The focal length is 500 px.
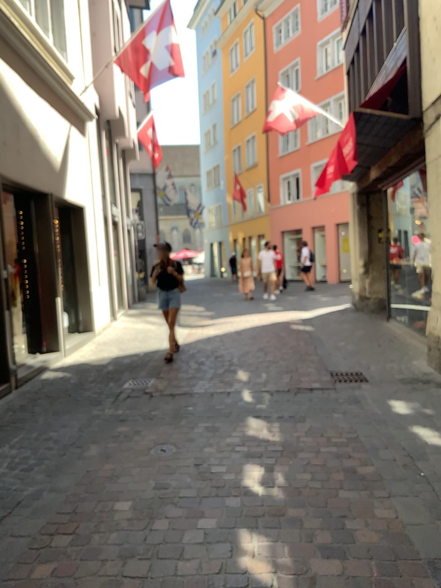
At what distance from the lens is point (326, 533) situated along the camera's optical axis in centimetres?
242

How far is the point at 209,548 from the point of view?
7.58 feet

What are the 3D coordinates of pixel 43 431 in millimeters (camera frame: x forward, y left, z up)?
(4102, 1463, -1148)

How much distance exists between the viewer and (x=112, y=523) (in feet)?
8.55

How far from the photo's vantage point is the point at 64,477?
323 centimetres

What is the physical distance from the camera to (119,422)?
4.25 meters

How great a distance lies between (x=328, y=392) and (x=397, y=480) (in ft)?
6.29

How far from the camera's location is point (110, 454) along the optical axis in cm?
356

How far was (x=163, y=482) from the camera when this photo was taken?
3.05 meters

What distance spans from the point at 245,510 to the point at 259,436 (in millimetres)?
1112

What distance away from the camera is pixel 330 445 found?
11.5 feet

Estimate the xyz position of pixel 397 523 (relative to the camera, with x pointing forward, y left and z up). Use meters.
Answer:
(2.50, -0.88, -1.16)

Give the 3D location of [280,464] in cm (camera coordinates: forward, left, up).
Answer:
(323, -38, -111)

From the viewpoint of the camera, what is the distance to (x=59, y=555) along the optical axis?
7.77 ft
